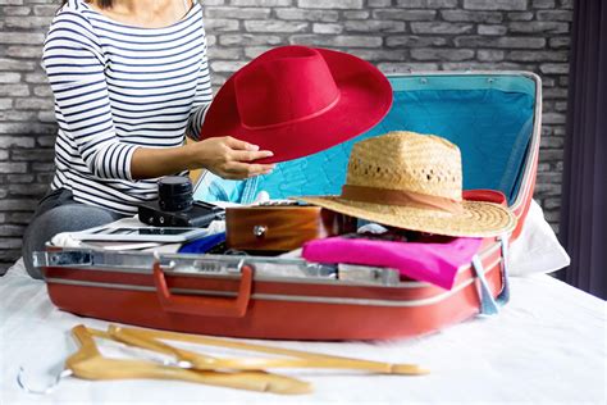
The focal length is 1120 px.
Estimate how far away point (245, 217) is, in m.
1.559
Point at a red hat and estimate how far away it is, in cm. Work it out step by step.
Position in the image: (299, 101)
Opposite edges: (206, 114), (391, 89)
Apparent size = √((391 - 206)² + (114 - 89)²) = 187 px
Real size ≈ 30.4 cm
Distance from the camera = focal length × real size / apparent size = 1120 × 30.4 / 187 = 182.1 cm
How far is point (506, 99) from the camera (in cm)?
245.0
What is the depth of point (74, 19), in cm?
208.3
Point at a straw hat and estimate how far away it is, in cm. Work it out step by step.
Position in the image: (412, 189)
Opposite edges: (348, 171), (515, 219)
Apparent size = √((515 - 348)² + (219 - 171)²) = 174 px
Real size ≈ 25.2 cm
Distance from the camera = focal length × real size / apparent size = 1120 × 25.2 / 174 = 162.2 cm
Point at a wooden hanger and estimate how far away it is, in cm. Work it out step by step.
Position in the image: (251, 362)
Opposite edges: (108, 331), (428, 372)
Apparent size = √((428 - 108)² + (372 - 331)²) = 323 px
Real size ≈ 40.5 cm
Distance from the camera = focal length × real size / apparent size = 1120 × 40.5 / 323 = 140.4 cm
